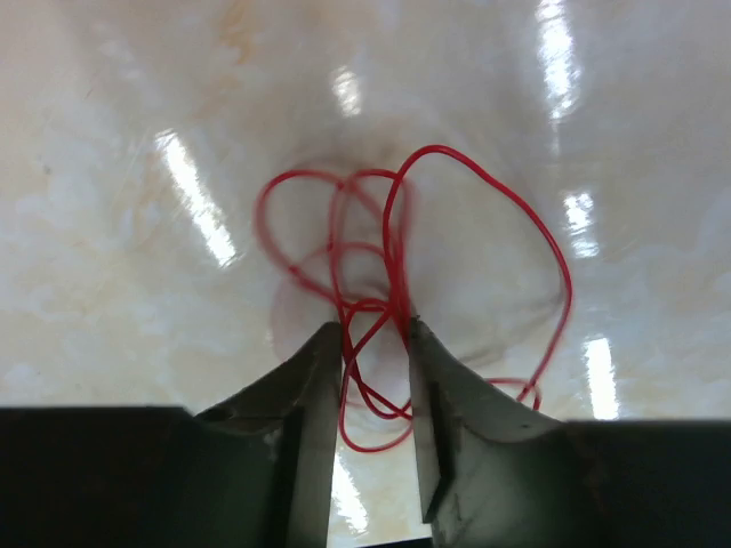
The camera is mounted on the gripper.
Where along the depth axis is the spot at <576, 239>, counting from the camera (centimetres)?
Approximately 13.4 cm.
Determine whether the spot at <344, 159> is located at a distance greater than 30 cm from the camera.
no
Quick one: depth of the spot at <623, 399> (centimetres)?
About 15.8 cm.
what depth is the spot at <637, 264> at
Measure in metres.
Looks like 0.136 m.
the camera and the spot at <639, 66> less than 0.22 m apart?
yes
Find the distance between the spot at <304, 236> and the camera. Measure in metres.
That's 0.138 m.
